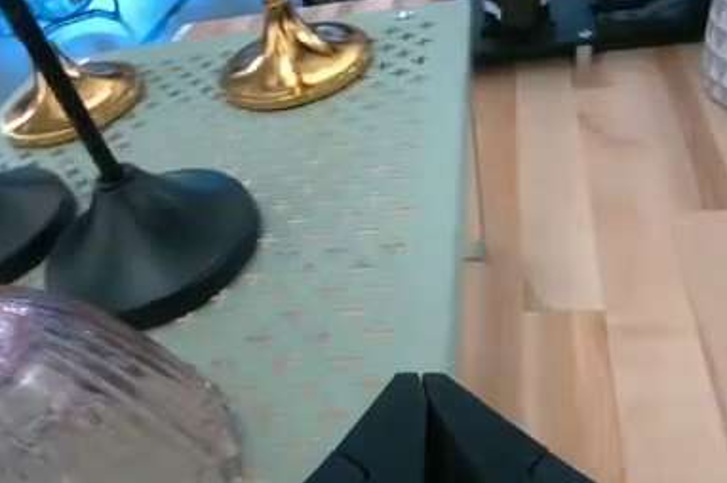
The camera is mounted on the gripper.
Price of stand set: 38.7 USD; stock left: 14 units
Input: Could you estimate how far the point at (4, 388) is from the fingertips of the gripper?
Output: 7.9cm
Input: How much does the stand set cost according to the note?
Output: 38.7 USD
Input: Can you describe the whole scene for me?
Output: A pale green surface covered in small cross-shaped marks holds black and gold flared bases, with a translucent, ridged, pinkish object in the near left corner. To the right is a light wooden surface made of planks, and the dark tips of a gripper poke in from the bottom. There is a bright blue area at the top left and some dark equipment at the top.
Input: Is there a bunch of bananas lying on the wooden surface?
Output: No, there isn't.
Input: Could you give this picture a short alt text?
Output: Black and gold flared stands and a ridged glass-like object sit on a patterned pale green surface beside light wood planks.
